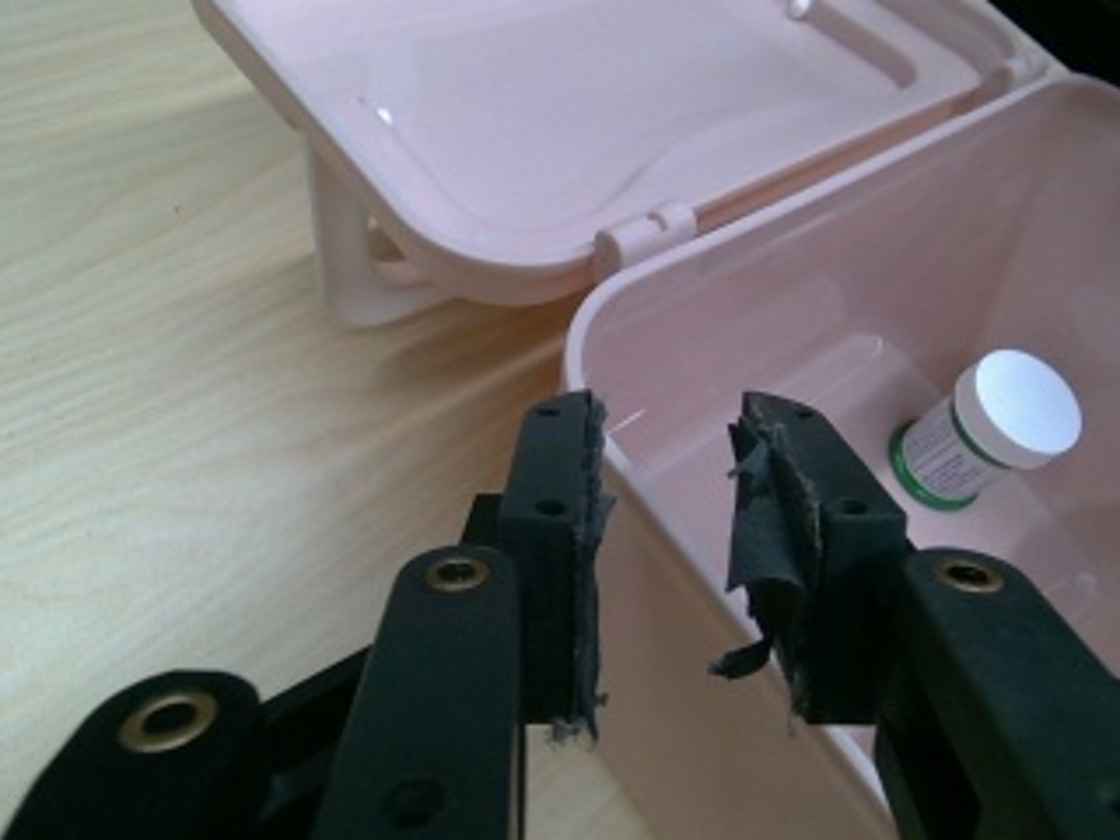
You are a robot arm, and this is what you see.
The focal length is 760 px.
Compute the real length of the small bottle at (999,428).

6.6 cm.

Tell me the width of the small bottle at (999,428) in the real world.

3.5 cm.

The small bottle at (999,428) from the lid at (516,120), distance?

18.0 cm.

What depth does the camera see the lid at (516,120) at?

20.6 cm.

